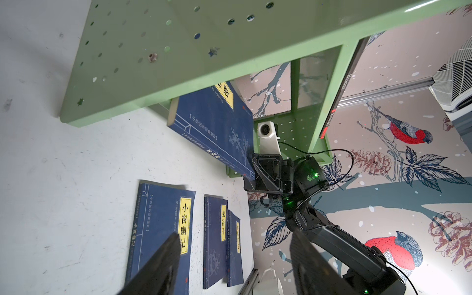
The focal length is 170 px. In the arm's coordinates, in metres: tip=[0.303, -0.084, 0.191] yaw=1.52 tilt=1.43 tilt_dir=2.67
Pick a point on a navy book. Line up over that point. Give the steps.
Navy book: pixel (164, 205)
Where the gripper would land: (31, 256)
Gap right in the image ≈ 0.127 m
Gap up in the image ≈ 0.079 m
Image right, in the arm's axes = (cos(yaw), sin(yaw)) = (cos(1.52), sin(1.52)) = (0.051, 0.999)
Image up, in the arm's axes = (-sin(yaw), cos(yaw)) = (-0.999, 0.051)
Move = gap right × image right + gap up × image up = 0.127 × (0.051, 0.999) + 0.079 × (-0.999, 0.051) = (-0.072, 0.131) m
New position = tip + move = (0.303, -0.084) + (-0.072, 0.131) = (0.231, 0.047) m
Length of the move = √((-0.072)² + 0.131²) = 0.149 m
Lined up before moving (within 0.02 m)? 0.149 ≥ 0.02, so no
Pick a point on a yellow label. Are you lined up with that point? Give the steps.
Yellow label: pixel (185, 201)
Where the gripper would land: (31, 256)
Gap right in the image ≈ 0.177 m
Gap up in the image ≈ 0.102 m
Image right, in the arm's axes = (cos(yaw), sin(yaw)) = (cos(1.52), sin(1.52)) = (0.051, 0.999)
Image up, in the arm's axes = (-sin(yaw), cos(yaw)) = (-0.999, 0.051)
Move = gap right × image right + gap up × image up = 0.177 × (0.051, 0.999) + 0.102 × (-0.999, 0.051) = (-0.093, 0.182) m
New position = tip + move = (0.303, -0.084) + (-0.093, 0.182) = (0.210, 0.098) m
Length of the move = √((-0.093)² + 0.182²) = 0.204 m
Lined up (within 0.02 m)? 0.204 ≥ 0.02, so no
